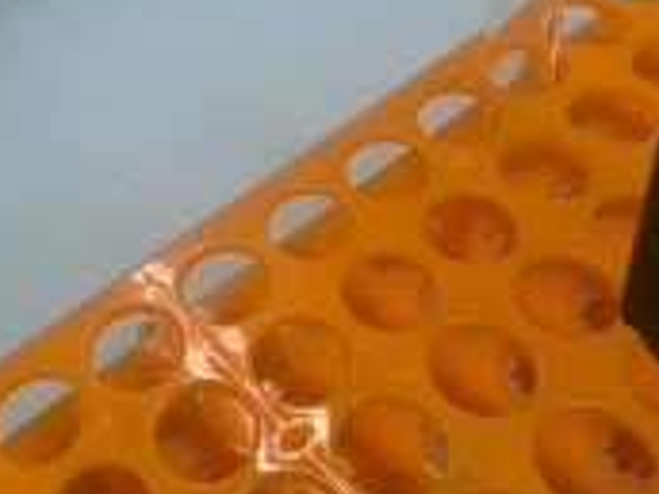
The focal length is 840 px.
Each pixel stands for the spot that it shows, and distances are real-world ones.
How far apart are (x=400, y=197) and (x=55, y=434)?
87mm

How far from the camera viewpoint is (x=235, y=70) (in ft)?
0.92

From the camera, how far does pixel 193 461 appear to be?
0.488 feet

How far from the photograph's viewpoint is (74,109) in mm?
270

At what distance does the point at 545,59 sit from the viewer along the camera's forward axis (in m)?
0.19

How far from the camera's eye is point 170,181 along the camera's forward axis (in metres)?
0.25

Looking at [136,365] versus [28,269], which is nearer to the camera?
[136,365]

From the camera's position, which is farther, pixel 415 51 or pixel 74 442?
pixel 415 51

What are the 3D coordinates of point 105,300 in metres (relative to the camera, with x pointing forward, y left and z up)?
(0.164, 0.045, -0.011)

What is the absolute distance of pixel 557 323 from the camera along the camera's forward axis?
16.6cm

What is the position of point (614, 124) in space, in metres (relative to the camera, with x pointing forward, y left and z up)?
(0.196, -0.061, 0.027)

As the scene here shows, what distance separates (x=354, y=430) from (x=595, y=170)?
7.6cm

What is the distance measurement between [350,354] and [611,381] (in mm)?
43

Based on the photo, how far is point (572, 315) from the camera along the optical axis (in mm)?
167

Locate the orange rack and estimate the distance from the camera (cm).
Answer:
[496,346], 16.2 cm

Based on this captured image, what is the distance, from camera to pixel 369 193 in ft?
0.62

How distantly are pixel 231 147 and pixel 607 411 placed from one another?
0.464 ft

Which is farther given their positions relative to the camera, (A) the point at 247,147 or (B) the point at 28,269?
(A) the point at 247,147
